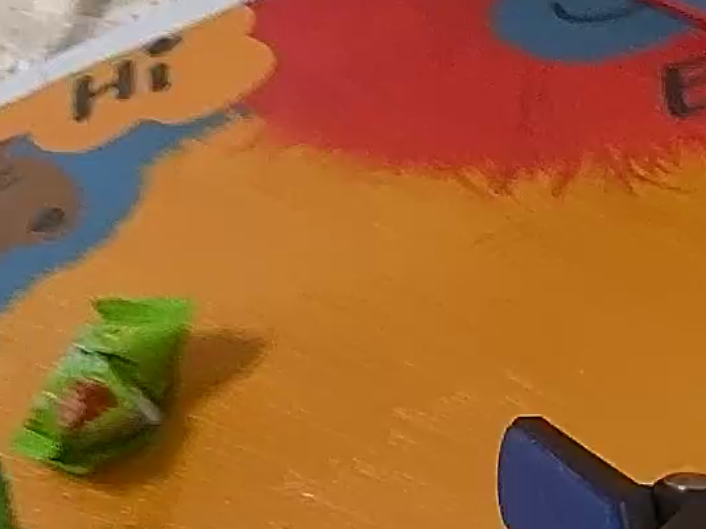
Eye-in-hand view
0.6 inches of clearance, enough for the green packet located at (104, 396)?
no
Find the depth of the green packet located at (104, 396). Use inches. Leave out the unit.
10.6
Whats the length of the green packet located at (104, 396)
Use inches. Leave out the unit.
2.3
